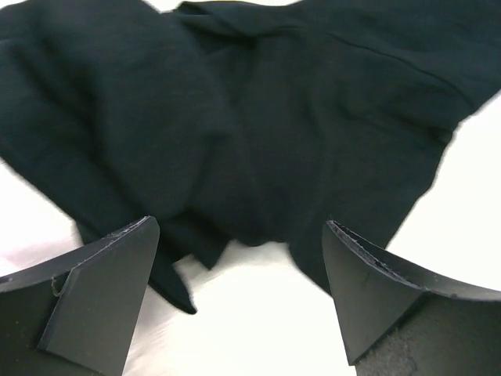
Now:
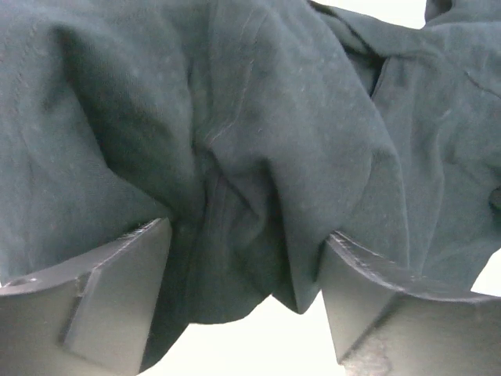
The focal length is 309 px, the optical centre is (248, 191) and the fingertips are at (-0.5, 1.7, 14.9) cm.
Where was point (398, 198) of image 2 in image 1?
[240, 170]
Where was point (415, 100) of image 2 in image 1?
[287, 70]
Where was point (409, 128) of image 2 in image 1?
[283, 98]
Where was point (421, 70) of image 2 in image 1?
[289, 42]
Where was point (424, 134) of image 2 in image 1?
[305, 99]
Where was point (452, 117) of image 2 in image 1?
[329, 77]
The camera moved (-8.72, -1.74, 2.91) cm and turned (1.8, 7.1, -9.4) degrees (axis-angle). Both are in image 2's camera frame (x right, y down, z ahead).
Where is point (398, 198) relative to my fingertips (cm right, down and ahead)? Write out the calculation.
Match in image 1: (240, 170)
Lens distortion: small
With the camera's turn undone = (240, 170) rotated by (-1.8, -7.1, 9.4) degrees = (204, 175)
Shift in x = 204 - 398 = -194 px
Pixels from centre = 204 - 248 = -44 px
Depth = (focal length * move right - pixels from centre * move ahead) / shift = (309 * (-8.72) - (-44) * 2.91) / (-194) = (-2694.48 - (-128.04)) / (-194) = -2566.44 / (-194) = 13.2 cm
Right of the camera = (x - centre x) * depth / focal length = (398 - 248) * 13.2 / 309 = 6.4 cm
Down from the camera = (y - centre y) * depth / focal length = (198 - 191) * 13.2 / 309 = 0.3 cm
Offset = (right, down, depth) - fingertips = (6.4, 0.3, 13.2) - (-0.5, 1.7, 14.9) = (6.9, -1.4, -1.7) cm
Would the fingertips close on that exact spot? no
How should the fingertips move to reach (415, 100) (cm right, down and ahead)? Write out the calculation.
Match in image 1: (287, 70)
Lens distortion: small
With the camera's turn undone = (287, 70) rotated by (-1.8, -7.1, 9.4) degrees = (266, 87)
Shift in x = 266 - 415 = -149 px
Pixels from centre = 266 - 248 = 18 px
Depth = (focal length * move right - pixels from centre * move ahead) / shift = (309 * (-8.72) - 18 * 2.91) / (-149) = (-2694.48 - 52.38) / (-149) = -2746.86 / (-149) = 18.4 cm
Right of the camera = (x - centre x) * depth / focal length = (415 - 248) * 18.4 / 309 = 9.9 cm
Down from the camera = (y - centre y) * depth / focal length = (100 - 191) * 18.4 / 309 = -5.4 cm
Offset = (right, down, depth) - fingertips = (9.9, -5.4, 18.4) - (-0.5, 1.7, 14.9) = (10.4, -7.1, 3.5) cm
Would the fingertips close on that exact spot? no
